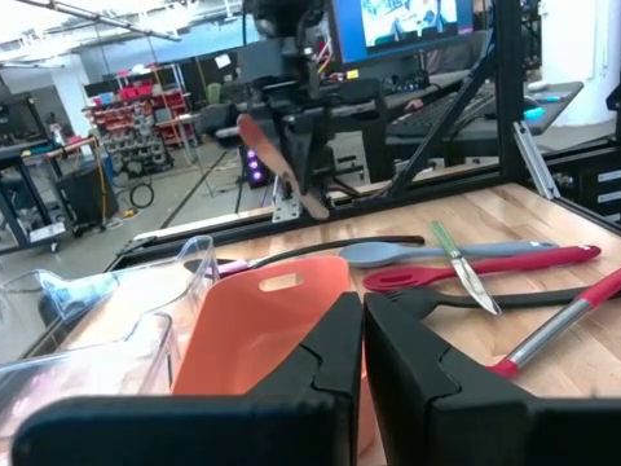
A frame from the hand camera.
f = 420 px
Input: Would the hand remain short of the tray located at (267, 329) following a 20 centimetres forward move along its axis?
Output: Yes
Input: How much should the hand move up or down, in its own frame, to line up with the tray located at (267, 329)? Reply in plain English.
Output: The TCP, moving up or down in the gripper's frame to center on the tray located at (267, 329), needs to go 0.178 metres down.
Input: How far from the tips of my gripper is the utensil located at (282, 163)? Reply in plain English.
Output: The gap from the gripper tips to the utensil located at (282, 163) is around 0.323 metres.
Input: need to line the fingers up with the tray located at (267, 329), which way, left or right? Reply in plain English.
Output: In this image, the tray located at (267, 329) sits on the gripper's left.
